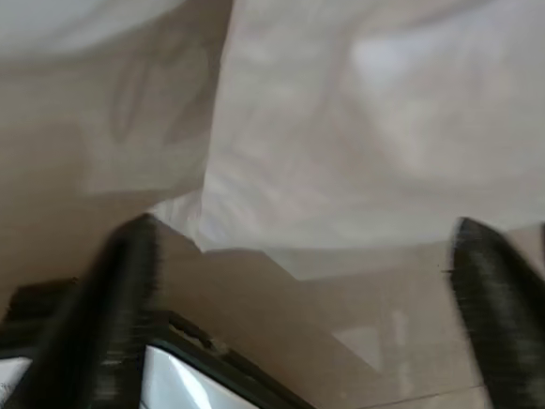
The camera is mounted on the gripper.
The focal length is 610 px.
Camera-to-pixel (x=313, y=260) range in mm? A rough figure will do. 664 millimetres.
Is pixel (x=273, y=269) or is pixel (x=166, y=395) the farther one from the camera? Pixel (x=273, y=269).
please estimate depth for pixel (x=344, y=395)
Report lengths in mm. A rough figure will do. 673 millimetres.
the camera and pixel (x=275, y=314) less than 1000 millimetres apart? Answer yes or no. Yes.
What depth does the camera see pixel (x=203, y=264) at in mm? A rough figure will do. 655 millimetres.
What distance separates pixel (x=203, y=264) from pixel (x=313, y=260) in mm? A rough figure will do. 121 millimetres.
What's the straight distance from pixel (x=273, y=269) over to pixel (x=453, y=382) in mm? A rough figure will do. 244 millimetres.
